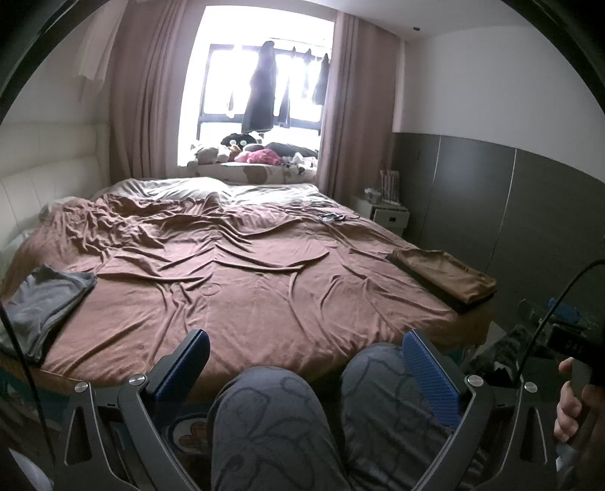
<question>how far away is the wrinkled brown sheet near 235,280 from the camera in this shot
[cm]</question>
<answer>56.6 cm</answer>
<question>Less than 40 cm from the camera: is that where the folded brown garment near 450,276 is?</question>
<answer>no</answer>
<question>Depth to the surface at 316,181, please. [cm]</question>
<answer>190.5 cm</answer>
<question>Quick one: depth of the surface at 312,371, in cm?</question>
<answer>35.1 cm</answer>
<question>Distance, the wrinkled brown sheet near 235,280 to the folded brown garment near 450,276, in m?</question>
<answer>0.616 m</answer>
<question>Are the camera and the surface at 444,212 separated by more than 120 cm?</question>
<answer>yes</answer>
